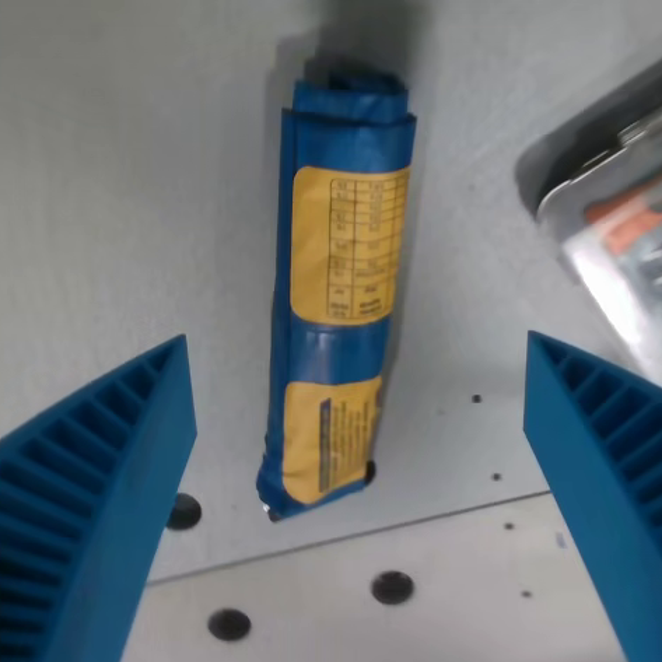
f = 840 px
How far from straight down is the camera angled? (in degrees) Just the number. 26
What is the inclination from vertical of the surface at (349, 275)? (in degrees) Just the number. 83
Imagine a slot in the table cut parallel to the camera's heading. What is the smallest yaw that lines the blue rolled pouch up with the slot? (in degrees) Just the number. 4
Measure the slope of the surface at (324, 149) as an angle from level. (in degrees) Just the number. 19
